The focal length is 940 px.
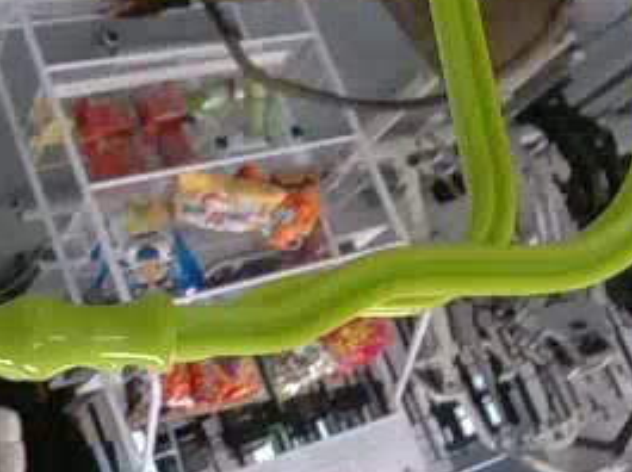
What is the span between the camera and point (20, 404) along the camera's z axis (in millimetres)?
3618

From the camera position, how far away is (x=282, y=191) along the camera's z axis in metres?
2.080

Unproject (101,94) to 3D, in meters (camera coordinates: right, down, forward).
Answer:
(-0.482, -0.318, 2.106)

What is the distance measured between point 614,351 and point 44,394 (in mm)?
2249

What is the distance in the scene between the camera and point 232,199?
2040mm

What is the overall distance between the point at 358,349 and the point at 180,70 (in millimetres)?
771

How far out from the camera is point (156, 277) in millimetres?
2020

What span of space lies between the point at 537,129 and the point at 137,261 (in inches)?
114.22

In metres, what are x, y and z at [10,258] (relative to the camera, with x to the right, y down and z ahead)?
(-1.270, 0.087, 3.799)

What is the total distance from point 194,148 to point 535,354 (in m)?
2.163

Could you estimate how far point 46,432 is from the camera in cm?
357.8

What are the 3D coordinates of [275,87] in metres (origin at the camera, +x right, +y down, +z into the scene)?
(-0.087, -0.295, 1.943)

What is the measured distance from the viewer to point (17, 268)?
3930 mm

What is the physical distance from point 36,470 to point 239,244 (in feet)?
5.628

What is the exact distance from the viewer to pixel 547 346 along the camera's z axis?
12.285 ft

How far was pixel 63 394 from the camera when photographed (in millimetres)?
4285

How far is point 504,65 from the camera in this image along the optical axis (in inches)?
78.73

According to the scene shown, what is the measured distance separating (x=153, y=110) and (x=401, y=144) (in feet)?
7.127
